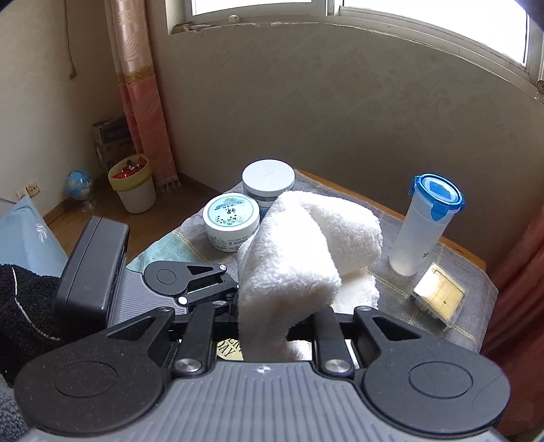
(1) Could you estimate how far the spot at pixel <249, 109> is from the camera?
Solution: Around 0.857 m.
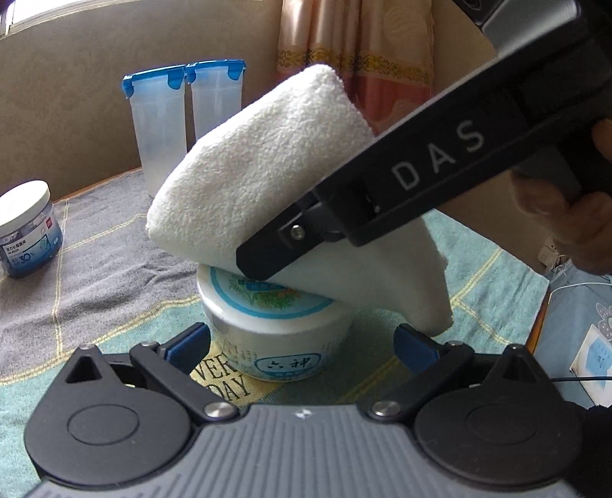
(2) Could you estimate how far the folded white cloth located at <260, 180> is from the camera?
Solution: Around 0.108 m.
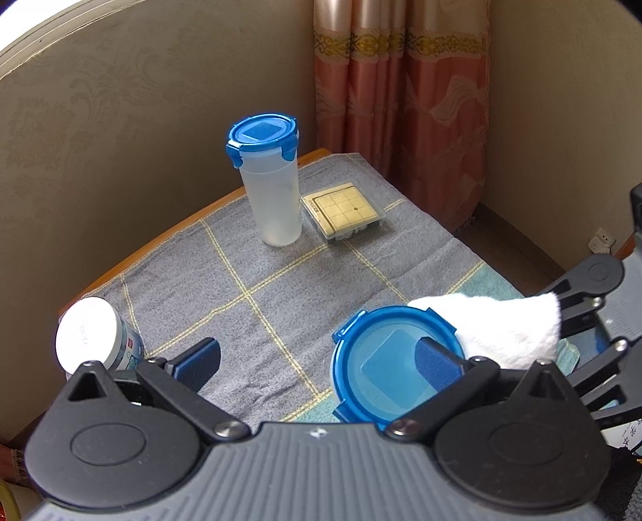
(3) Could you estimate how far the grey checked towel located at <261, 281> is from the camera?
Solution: Around 0.380 m.
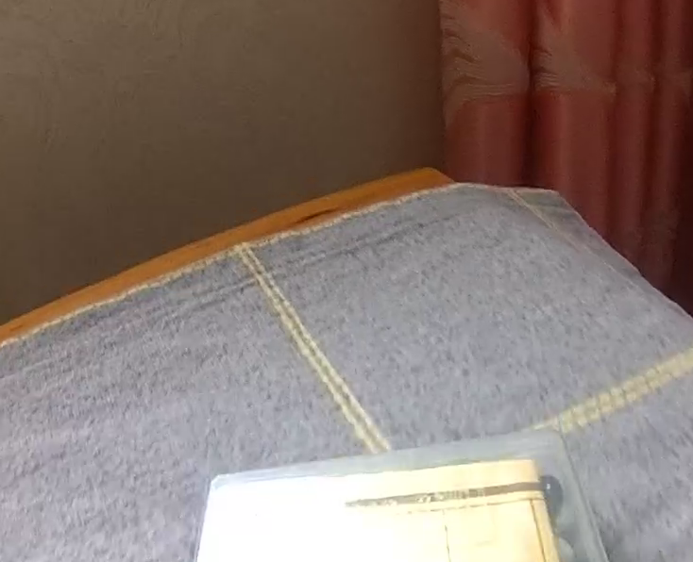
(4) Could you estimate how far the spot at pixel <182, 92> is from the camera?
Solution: Around 0.509 m.
